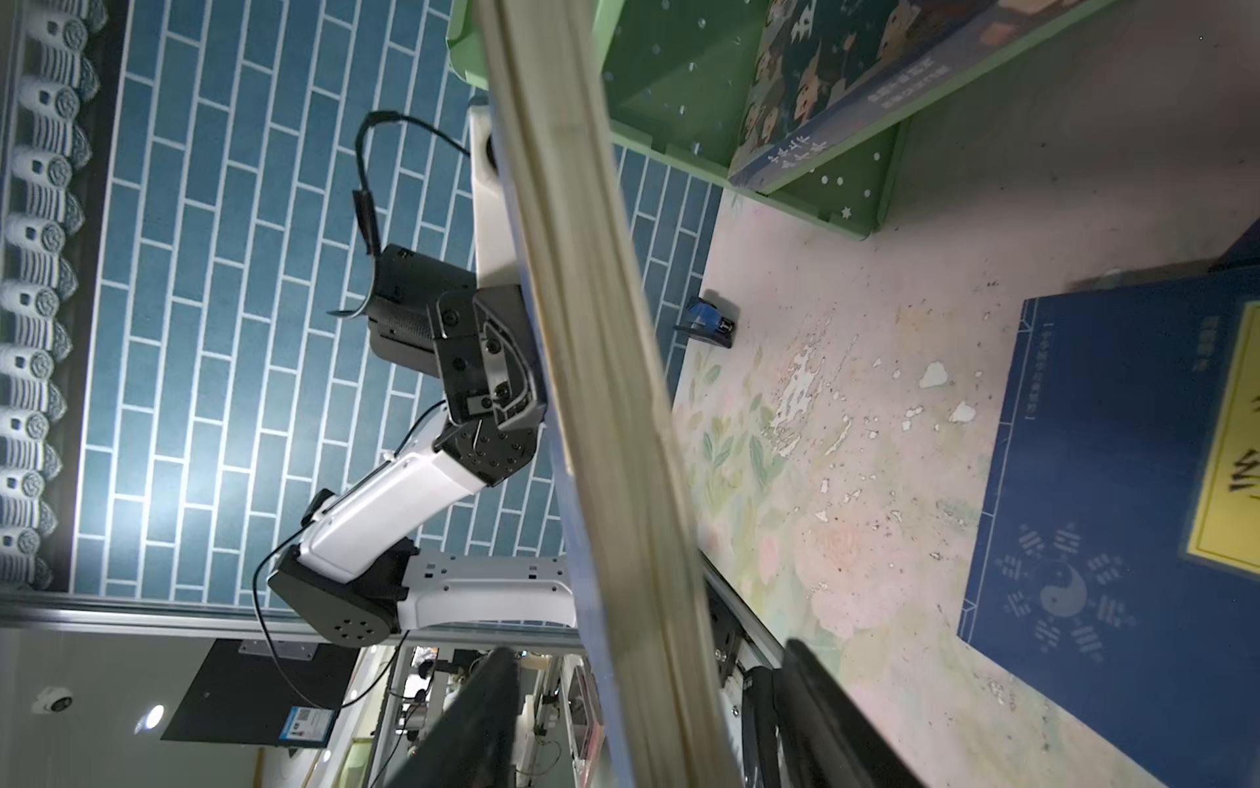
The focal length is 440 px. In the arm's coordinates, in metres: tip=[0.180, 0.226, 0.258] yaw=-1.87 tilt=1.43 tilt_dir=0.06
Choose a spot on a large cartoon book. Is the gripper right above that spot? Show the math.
Large cartoon book: at (855, 61)
Spot straight below the gripper: (1257, 726)
Offset right in the image ≈ 0.084 m, after correcting for the viewing angle (in raw pixels, the point is left of the landing spot)
Offset up in the image ≈ 0.240 m
Image right, in the arm's axes = (cos(yaw), sin(yaw)) = (cos(-1.87), sin(-1.87)) = (-0.295, -0.956)
Image up, in the arm's axes = (-sin(yaw), cos(yaw)) = (0.956, -0.295)
Move = offset right × image right + offset up × image up = 0.084 × (-0.295, -0.956) + 0.240 × (0.956, -0.295) = (0.205, -0.151) m
New position = tip + move = (0.180, 0.226) + (0.205, -0.151) = (0.385, 0.075) m
Distance to move = √(0.205² + (-0.151)²) = 0.255 m
Lined up (within 0.02 m)? 0.255 ≥ 0.02, so no
